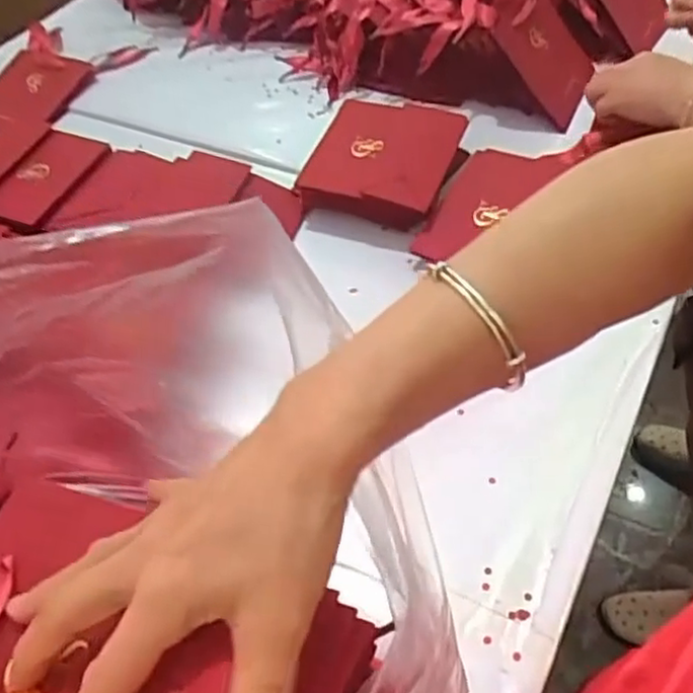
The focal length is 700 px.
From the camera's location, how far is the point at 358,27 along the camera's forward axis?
0.827 meters

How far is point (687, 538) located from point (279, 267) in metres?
1.377

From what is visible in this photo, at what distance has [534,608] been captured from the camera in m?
0.463

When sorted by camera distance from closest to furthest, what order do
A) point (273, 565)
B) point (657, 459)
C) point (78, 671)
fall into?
point (273, 565) < point (78, 671) < point (657, 459)

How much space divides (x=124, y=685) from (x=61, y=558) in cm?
8.2

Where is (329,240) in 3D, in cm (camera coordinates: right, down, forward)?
(-1.7, -10.9, 71.9)

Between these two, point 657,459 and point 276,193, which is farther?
point 657,459

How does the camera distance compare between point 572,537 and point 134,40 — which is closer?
point 572,537

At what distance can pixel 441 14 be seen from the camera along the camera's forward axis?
802 mm

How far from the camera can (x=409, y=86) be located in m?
0.841

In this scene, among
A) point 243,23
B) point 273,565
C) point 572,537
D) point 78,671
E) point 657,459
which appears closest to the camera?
point 273,565

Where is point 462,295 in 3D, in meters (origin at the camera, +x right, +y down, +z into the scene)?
(0.043, -0.019, 0.256)

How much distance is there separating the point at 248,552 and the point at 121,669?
0.198ft

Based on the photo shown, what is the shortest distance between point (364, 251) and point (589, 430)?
11.76 inches

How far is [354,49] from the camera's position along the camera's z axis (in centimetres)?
84.6

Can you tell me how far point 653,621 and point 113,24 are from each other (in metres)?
1.356

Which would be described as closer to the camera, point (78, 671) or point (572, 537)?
point (78, 671)

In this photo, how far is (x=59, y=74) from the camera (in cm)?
94.2

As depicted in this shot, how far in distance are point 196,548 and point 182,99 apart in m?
0.778

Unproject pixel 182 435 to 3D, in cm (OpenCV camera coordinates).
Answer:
(-7.7, 4.2, 32.7)

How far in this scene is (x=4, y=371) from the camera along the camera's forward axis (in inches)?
11.19

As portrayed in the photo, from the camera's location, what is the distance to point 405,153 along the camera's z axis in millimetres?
713

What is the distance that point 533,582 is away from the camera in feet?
1.562
